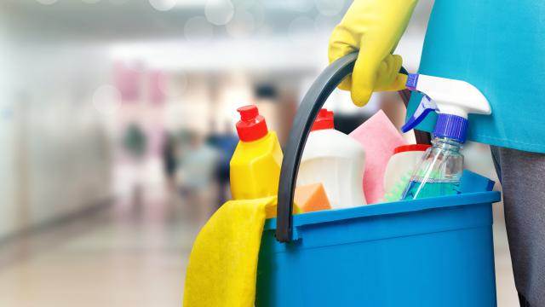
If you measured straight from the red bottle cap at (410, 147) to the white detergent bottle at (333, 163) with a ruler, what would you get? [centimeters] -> Around 11.4 cm, point to point.
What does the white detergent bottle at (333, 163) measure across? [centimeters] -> It's about 10.1 cm across.
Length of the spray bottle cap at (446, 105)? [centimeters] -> It comes to about 10.6 cm.
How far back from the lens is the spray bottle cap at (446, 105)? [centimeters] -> The camera is 113.3 cm from the spray bottle cap at (446, 105).
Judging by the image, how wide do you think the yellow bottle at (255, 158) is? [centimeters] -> Maybe 6.6 cm.
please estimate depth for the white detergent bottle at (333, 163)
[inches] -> Its depth is about 50.5 in.
